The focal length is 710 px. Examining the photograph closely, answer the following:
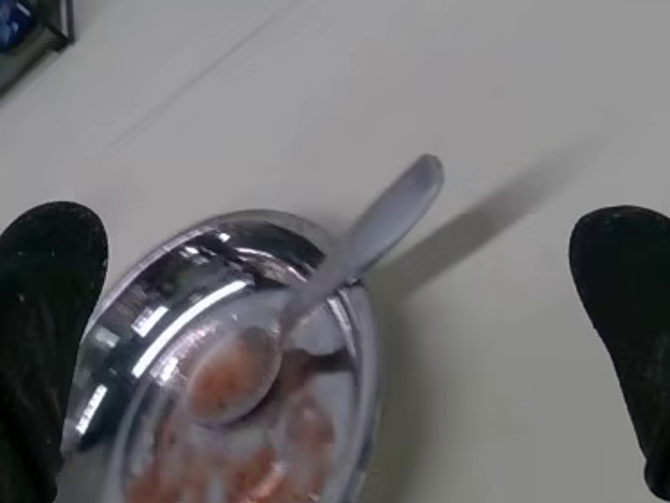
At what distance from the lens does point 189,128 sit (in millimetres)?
352

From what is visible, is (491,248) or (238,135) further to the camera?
(238,135)

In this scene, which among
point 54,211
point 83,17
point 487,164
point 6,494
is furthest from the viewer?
point 83,17

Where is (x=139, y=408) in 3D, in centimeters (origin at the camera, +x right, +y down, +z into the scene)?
(-7.2, 5.8, 26.2)

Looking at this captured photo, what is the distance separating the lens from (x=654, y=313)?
0.086m

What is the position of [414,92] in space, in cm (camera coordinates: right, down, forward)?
(3.0, -6.1, 27.5)

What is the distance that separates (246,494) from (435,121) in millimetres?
142

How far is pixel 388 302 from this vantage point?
0.754 feet

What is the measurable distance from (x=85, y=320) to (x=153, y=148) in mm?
282

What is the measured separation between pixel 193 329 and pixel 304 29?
0.162m

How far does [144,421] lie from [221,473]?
1.75 inches

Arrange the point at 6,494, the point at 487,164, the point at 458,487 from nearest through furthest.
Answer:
1. the point at 6,494
2. the point at 458,487
3. the point at 487,164

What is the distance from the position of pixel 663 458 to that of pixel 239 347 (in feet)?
0.592

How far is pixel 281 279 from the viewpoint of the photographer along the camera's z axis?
0.244 metres

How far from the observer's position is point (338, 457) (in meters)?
0.192

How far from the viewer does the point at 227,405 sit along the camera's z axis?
0.243 m

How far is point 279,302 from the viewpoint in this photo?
0.809 ft

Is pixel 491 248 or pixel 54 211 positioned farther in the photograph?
pixel 491 248

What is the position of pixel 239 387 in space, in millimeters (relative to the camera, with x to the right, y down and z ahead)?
(-32, 46, 243)

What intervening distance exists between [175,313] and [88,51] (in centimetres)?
28.8

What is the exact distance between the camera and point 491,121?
0.245 meters

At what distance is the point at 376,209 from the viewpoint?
0.216 m
